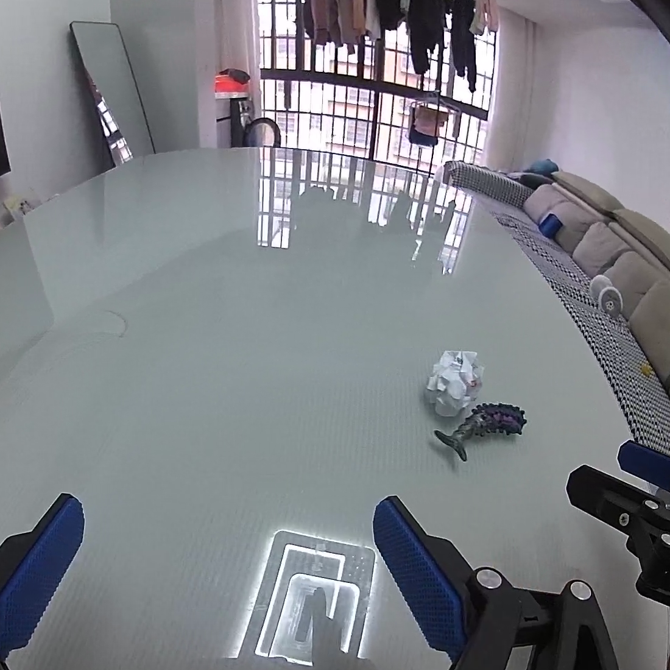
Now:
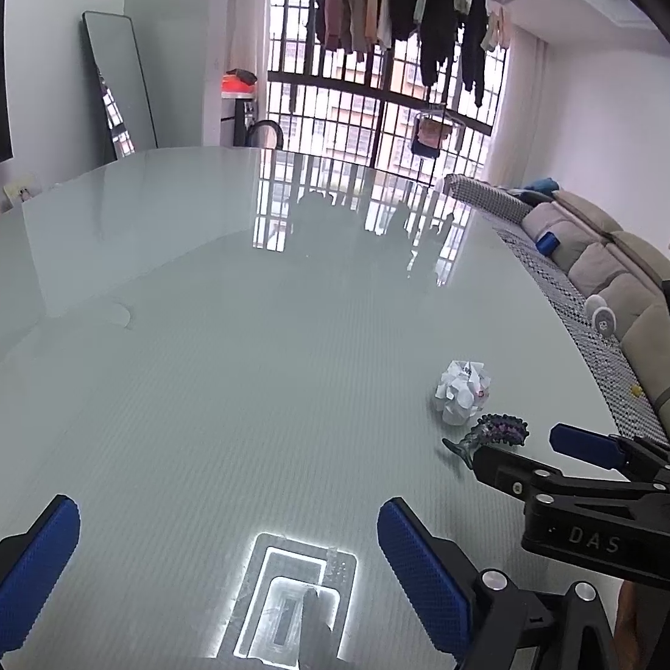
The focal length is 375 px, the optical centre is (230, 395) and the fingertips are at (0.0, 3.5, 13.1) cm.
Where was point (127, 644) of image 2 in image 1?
[149, 644]
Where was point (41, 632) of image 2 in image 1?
[57, 633]
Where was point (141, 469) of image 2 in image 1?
[147, 472]
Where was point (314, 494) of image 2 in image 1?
[320, 491]
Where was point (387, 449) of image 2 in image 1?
[381, 444]
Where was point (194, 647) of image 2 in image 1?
[215, 646]
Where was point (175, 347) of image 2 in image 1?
[173, 353]
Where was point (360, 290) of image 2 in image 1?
[360, 285]
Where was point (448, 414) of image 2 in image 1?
[440, 405]
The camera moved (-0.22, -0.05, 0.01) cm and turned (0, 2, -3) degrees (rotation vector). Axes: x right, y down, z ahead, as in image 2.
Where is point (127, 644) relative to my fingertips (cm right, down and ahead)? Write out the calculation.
Match in image 1: (149, 644)
Lens distortion: too large to triangulate
Estimated depth ≈ 12.4 cm
Right of the camera ≈ -4.2 cm
Down from the camera ≈ 10.2 cm
Offset = (right, down, depth) - fingertips = (-4.2, 10.2, 12.4) - (0.0, 3.5, 13.1) = (-4.2, 6.7, -0.7) cm
Would the fingertips close on that exact spot? no
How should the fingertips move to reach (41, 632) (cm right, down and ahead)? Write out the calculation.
Match in image 1: (57, 633)
Lens distortion: too large to triangulate
Estimated depth ≈ 12.1 cm
Right of the camera ≈ -8.1 cm
Down from the camera ≈ 10.1 cm
Offset = (right, down, depth) - fingertips = (-8.1, 10.1, 12.1) - (0.0, 3.5, 13.1) = (-8.1, 6.6, -1.0) cm
Would the fingertips close on that exact spot? no
